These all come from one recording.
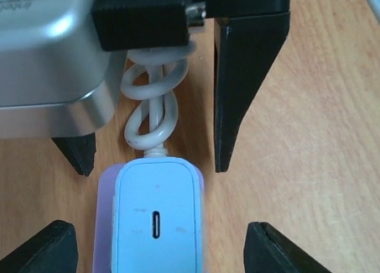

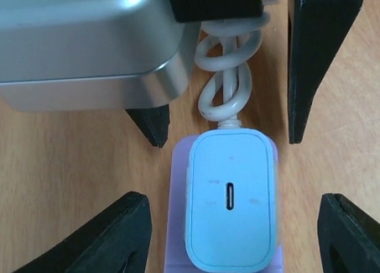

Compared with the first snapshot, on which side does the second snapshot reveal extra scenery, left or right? left
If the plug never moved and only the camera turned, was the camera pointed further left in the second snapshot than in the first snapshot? yes
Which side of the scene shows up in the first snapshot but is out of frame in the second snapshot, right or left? right
